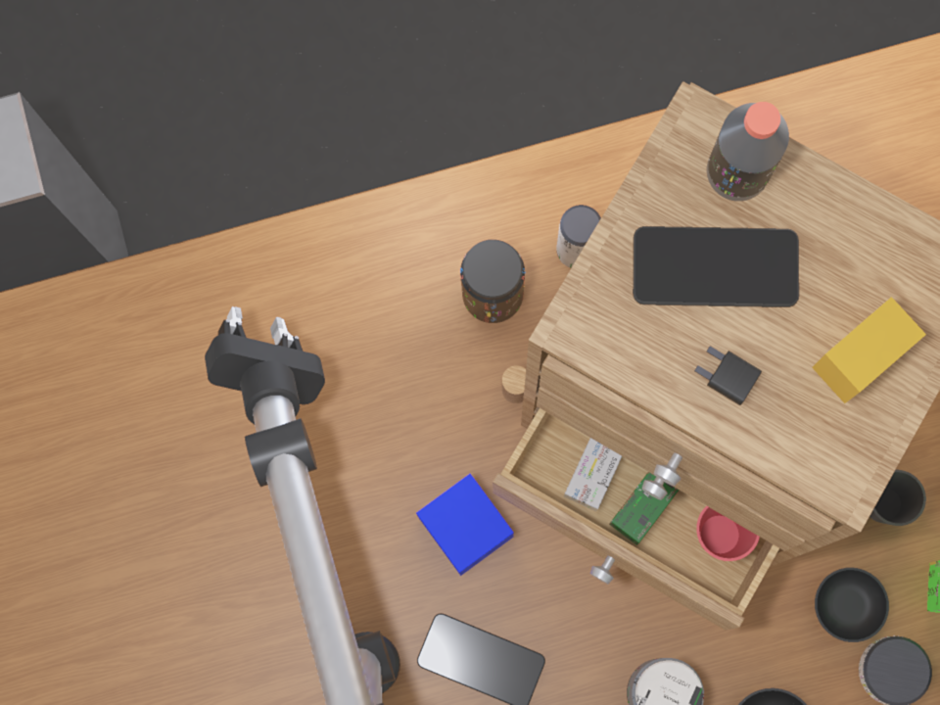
Distance between the bowl located at (851, 604) and the bottle located at (747, 151) please
No need to be exact. Write numbers in words.
Answer:
Eighty-five centimetres
How far does the can located at (575, 232) sit from the phone located at (481, 660)? No need to be exact. Write numbers in words.
Answer:
Fifty-five centimetres
From the camera, how far is pixel (642, 561)? No need to be exact. Write numbers in words.
Answer:
One hundred ninety-eight centimetres
Which object, the bowl located at (851, 604) or the bottle located at (747, 151), has more distance to the camera?
Answer:
The bowl
dist pixel (538, 309) to pixel (642, 561)? No need to be exact. Write numbers in words.
Answer:
Forty-six centimetres
Which is the more faraway one, pixel (161, 237) or pixel (538, 309)?
Answer:
Pixel (161, 237)
